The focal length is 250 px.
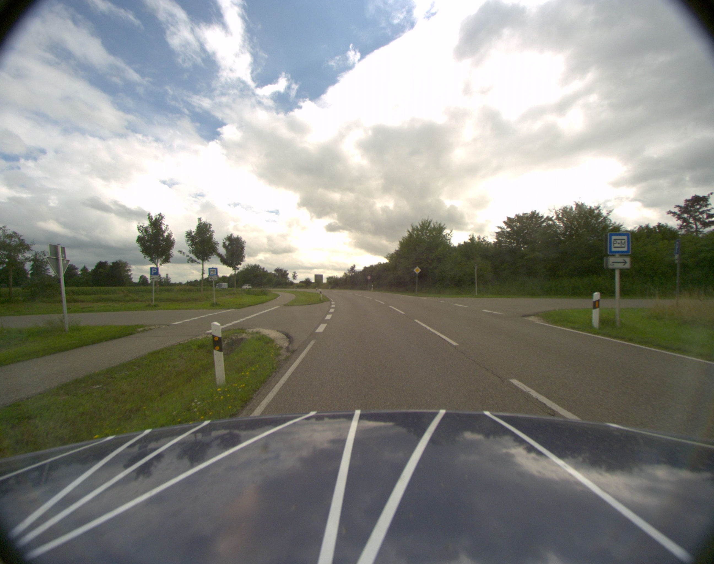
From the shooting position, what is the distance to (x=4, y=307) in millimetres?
16648

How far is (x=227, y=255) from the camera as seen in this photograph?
1121 inches

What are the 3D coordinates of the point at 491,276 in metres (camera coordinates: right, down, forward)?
(13.58, -0.89, 25.71)

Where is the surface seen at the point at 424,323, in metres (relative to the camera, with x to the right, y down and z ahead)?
(2.47, 1.47, 9.38)

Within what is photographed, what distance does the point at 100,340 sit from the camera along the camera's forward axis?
340 inches

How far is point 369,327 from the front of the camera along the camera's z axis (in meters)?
9.18

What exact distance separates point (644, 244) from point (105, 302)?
138 feet

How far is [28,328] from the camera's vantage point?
430 inches

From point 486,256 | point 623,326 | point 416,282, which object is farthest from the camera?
point 416,282

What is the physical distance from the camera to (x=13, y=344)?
777 centimetres

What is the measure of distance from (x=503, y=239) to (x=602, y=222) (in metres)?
7.64

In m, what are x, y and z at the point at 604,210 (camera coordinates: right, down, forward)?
(20.70, -6.28, 21.12)

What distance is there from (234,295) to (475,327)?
26.6 m

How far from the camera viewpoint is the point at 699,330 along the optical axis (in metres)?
6.86

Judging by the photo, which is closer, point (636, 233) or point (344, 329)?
point (344, 329)

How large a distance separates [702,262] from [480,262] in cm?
1407

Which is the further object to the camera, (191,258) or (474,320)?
(191,258)

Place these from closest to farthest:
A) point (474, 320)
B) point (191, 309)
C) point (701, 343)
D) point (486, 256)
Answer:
point (701, 343) < point (474, 320) < point (191, 309) < point (486, 256)

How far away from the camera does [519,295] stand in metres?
21.6

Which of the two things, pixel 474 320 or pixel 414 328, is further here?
pixel 474 320

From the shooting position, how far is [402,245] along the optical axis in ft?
112

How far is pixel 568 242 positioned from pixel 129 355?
2802 cm

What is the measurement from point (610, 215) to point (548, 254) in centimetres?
495
